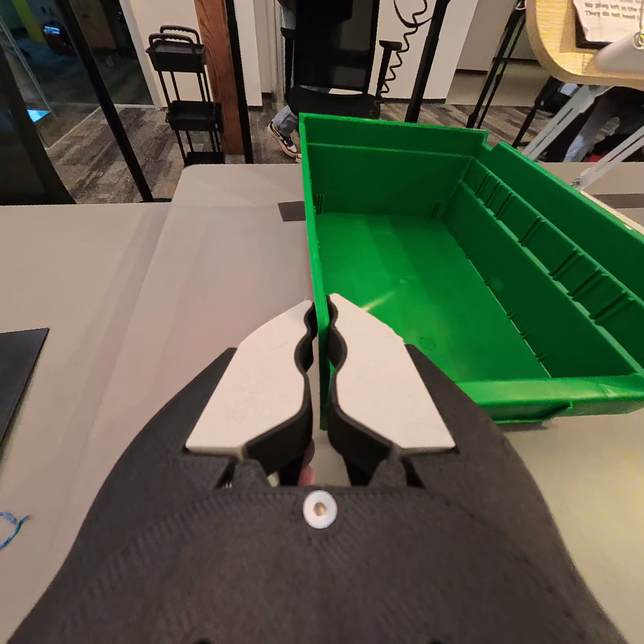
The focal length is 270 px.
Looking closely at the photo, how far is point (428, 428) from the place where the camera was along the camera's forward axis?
0.07m

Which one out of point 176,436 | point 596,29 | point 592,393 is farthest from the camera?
point 596,29

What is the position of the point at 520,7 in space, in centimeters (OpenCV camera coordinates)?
(74.8, -118.6, 101.8)

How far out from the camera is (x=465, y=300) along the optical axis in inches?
10.35

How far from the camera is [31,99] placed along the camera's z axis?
105.70 inches

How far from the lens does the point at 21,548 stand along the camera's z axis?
176mm

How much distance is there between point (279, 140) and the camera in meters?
2.26

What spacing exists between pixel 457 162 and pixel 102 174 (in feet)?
8.32

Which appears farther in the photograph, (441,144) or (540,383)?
(441,144)

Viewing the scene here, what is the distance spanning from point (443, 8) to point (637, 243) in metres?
1.99

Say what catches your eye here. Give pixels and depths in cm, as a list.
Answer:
- empty green bin [411, 174]: 31.3 cm
- bench [209, 278]: 26.9 cm

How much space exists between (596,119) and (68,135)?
4.23 metres

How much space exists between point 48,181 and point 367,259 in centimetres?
71.5

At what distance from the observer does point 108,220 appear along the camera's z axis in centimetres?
41.8

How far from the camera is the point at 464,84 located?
417.2 centimetres

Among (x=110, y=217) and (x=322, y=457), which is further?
(x=110, y=217)

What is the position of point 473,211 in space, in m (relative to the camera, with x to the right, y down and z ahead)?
(0.167, -0.122, 0.298)

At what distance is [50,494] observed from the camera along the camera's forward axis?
195mm
